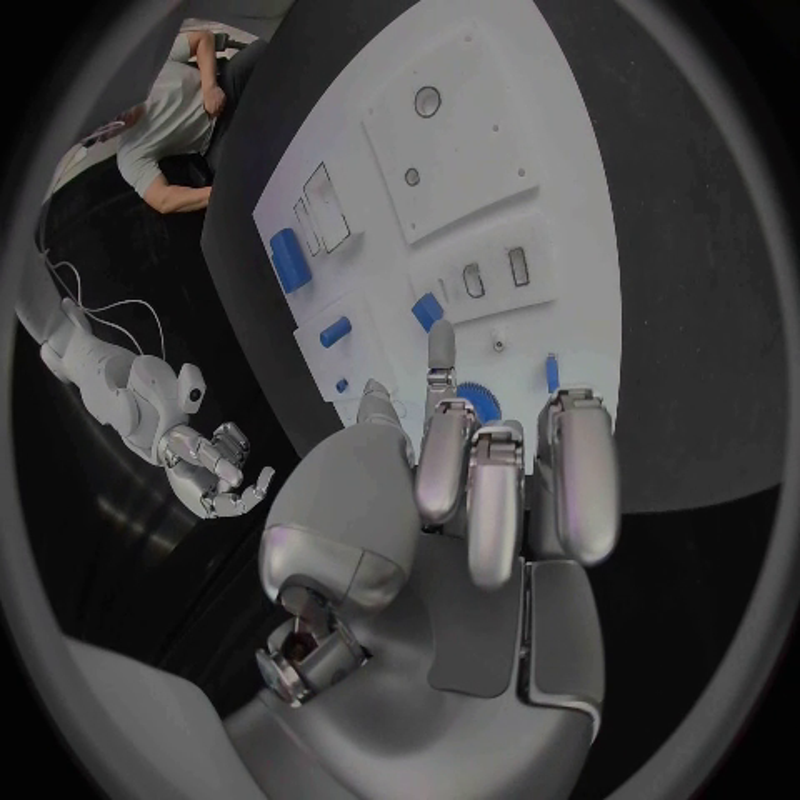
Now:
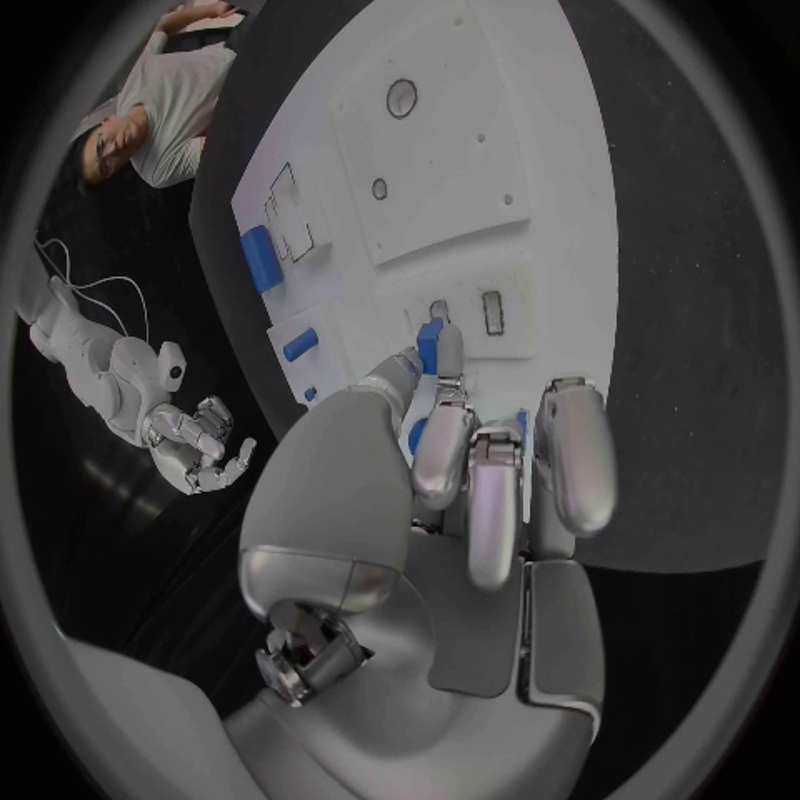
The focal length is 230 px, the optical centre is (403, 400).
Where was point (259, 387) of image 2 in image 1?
[279, 400]
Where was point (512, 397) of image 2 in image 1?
[540, 344]
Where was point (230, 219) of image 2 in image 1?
[252, 230]
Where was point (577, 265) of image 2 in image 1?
[581, 217]
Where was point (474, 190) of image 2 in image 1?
[493, 168]
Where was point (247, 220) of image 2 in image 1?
[272, 227]
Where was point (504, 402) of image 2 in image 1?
[533, 350]
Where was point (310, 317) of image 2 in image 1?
[342, 307]
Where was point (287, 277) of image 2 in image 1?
[316, 274]
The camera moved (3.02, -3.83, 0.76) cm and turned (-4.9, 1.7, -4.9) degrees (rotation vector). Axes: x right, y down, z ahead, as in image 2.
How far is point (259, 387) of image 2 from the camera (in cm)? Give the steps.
Same point in image 1: (279, 400)
Lens distortion: too large to triangulate
Estimated depth ≈ 42.4 cm
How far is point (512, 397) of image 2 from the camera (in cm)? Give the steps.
Same point in image 1: (540, 344)
Lens distortion: too large to triangulate
Estimated depth ≈ 15.4 cm
